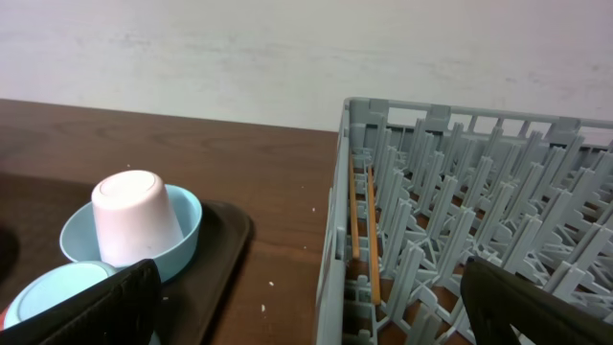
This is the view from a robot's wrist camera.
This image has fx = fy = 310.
Operator: how far ahead of the gripper tips is the white cup at pixel <139, 233> along its axis
No need to be exact.
Robot: The white cup at pixel <139, 233> is 139 mm ahead.
Operator: How far ahead, along the approach direction, is the small pale-blue bowl at pixel <78, 236> from the gripper fingers? No need to be exact.
Robot: I'd say 154 mm.
Operator: How much left-right adjustment before the fingers are lined up with the white cup at pixel <139, 233>? No need to be exact.
Robot: Maybe 137 mm to the left.
